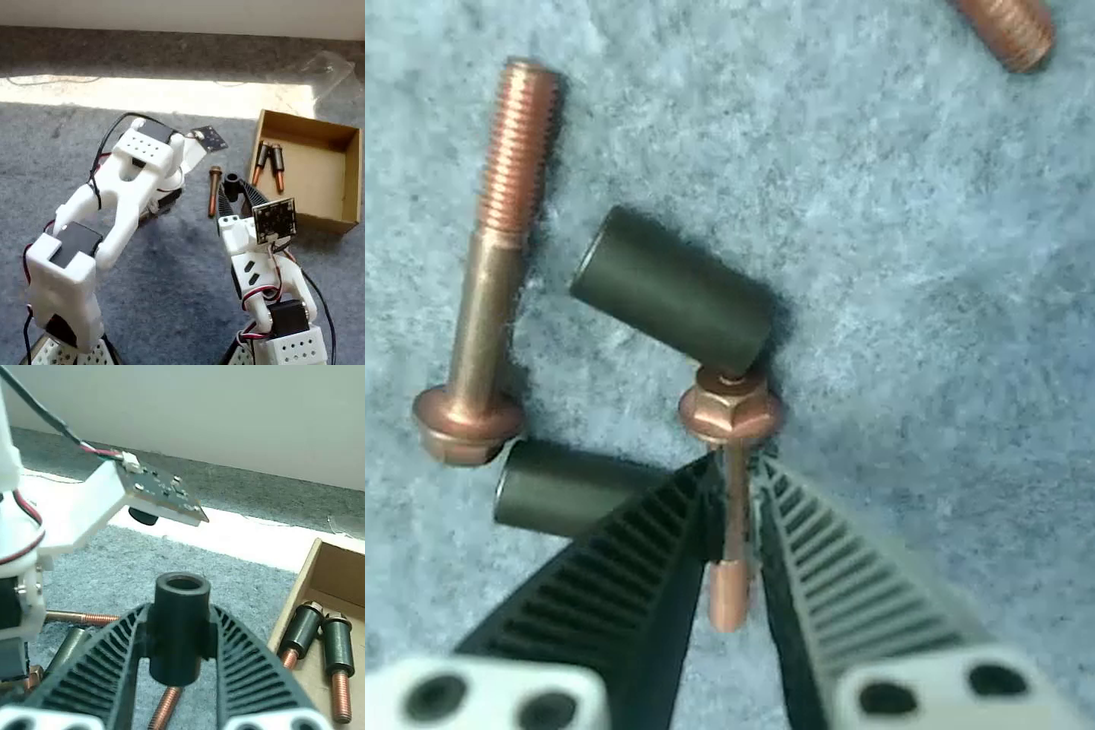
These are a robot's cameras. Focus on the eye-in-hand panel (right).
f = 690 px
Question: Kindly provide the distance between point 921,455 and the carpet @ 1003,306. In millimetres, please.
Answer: 37 mm

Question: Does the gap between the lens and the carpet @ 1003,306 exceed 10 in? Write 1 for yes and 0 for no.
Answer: 0

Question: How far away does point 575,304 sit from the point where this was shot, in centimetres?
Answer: 13.5 cm

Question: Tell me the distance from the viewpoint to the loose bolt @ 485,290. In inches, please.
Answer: 4.9 in

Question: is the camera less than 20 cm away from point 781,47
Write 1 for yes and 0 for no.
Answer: 1

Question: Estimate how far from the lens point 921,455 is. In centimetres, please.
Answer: 14.8 cm

